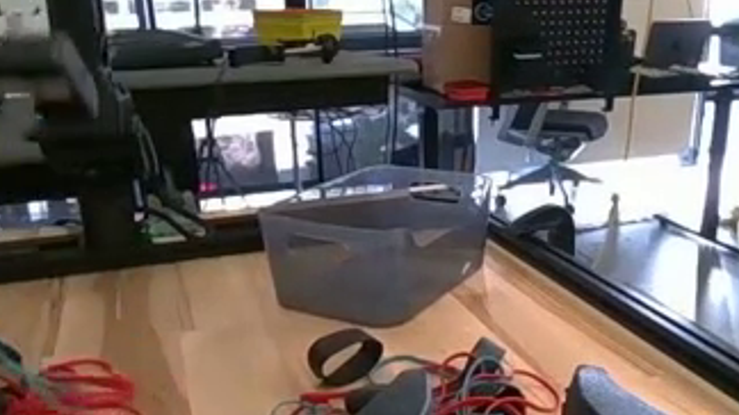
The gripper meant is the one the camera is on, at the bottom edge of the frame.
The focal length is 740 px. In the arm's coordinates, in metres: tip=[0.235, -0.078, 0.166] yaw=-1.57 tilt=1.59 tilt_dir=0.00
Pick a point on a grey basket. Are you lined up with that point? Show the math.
Grey basket: pixel (372, 240)
Spot straight below the gripper: below the image
Gap right in the image ~ -0.057 m
Gap up in the image ~ 0.426 m
Image right, in the arm's axes = (cos(yaw), sin(yaw)) = (cos(-1.57), sin(-1.57)) = (0.001, -1.000)
Image up, in the arm's axes = (-sin(yaw), cos(yaw)) = (1.000, 0.001)
Move = gap right * image right + gap up * image up = -0.057 * (0.001, -1.000) + 0.426 * (1.000, 0.001) = (0.426, 0.057) m
Target = tip + move = (0.235, -0.078) + (0.426, 0.057) = (0.661, -0.021) m
Distance to move = sqrt(0.426**2 + 0.057**2) = 0.430 m
Lined up (within 0.02 m)? 0.430 >= 0.02, so no
